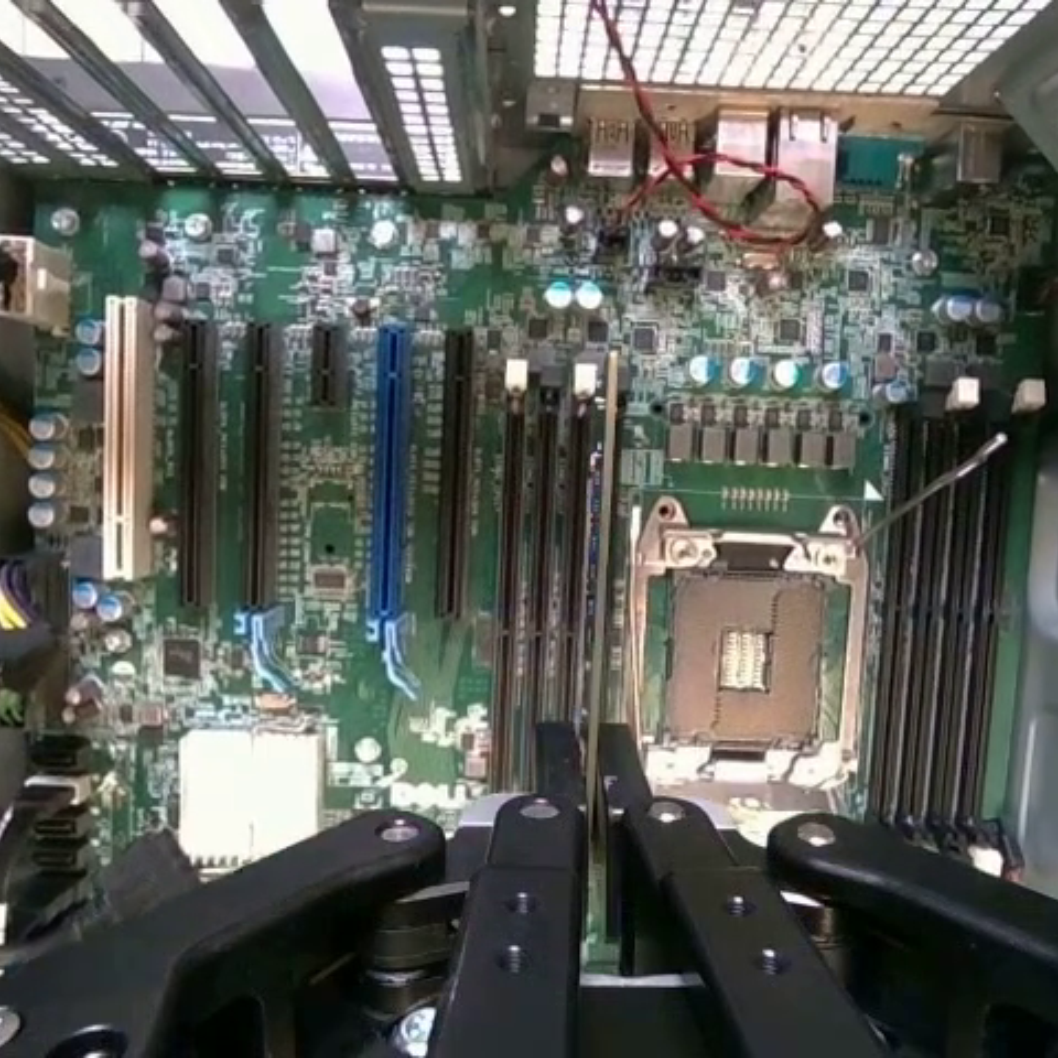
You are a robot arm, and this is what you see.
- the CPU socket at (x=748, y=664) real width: 7.6 cm
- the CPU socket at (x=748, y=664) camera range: 28.1 cm
